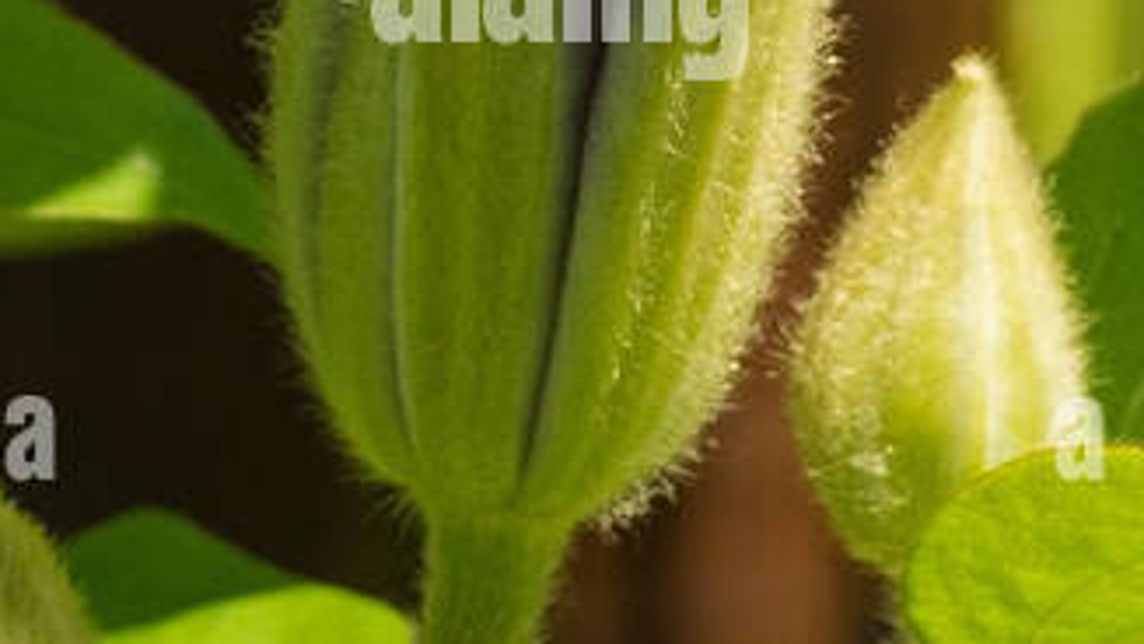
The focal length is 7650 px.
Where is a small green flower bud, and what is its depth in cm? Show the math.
Location: (935, 327)
Endpoints: (876, 572), (991, 75)
Apparent size = √((991 - 876)² + (572 - 75)²) = 510 px
True size ≈ 2.1 cm
Distance = focal length · true size / apparent size = 7650 · 2.1 / 510 = 31.5 cm
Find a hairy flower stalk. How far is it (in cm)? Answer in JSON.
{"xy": [544, 47], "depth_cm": 30.2}
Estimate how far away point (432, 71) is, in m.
0.303
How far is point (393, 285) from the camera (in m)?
0.309
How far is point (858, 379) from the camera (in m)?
0.313
